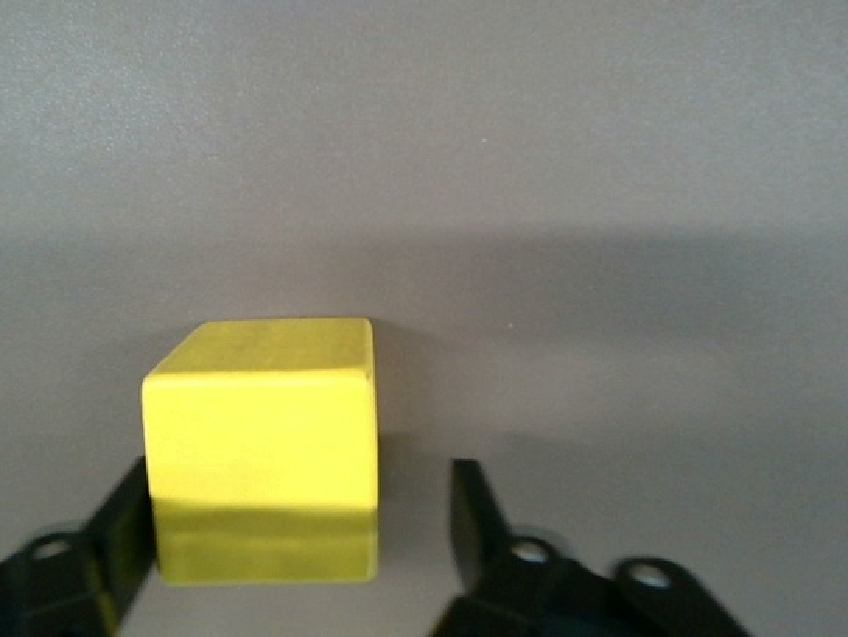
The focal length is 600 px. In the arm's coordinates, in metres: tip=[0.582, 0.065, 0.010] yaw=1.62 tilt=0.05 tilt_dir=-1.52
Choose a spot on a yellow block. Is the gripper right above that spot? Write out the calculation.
Yellow block: at (266, 435)
Going straight down, the gripper lands at: (314, 485)
Offset right in the image ≈ -0.006 m
Offset up in the image ≈ 0.028 m
Image right, in the arm's axes = (cos(yaw), sin(yaw)) = (cos(1.62), sin(1.62)) = (-0.049, 0.999)
Image up, in the arm's axes = (-sin(yaw), cos(yaw)) = (-0.999, -0.049)
Move = offset right × image right + offset up × image up = -0.006 × (-0.049, 0.999) + 0.028 × (-0.999, -0.049) = (-0.028, -0.007) m
Target = tip + move = (0.582, 0.065) + (-0.028, -0.007) = (0.554, 0.058) m
Length of the move = √((-0.028)² + (-0.007)²) = 0.029 m
Lined up (within 0.02 m)? 0.029 ≥ 0.02, so no
